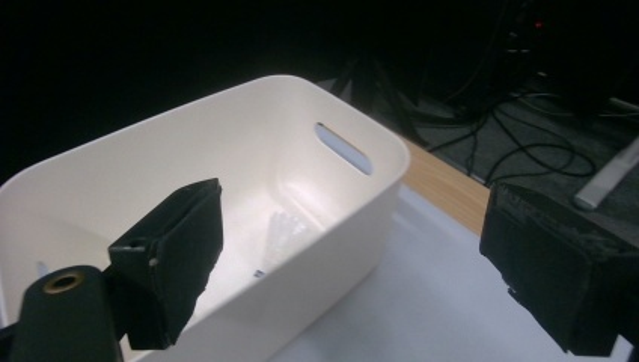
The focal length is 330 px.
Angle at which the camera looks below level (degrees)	44
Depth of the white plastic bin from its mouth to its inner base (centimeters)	14.3
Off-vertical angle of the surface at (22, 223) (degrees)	2
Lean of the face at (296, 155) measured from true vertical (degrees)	7
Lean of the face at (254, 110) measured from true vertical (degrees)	3
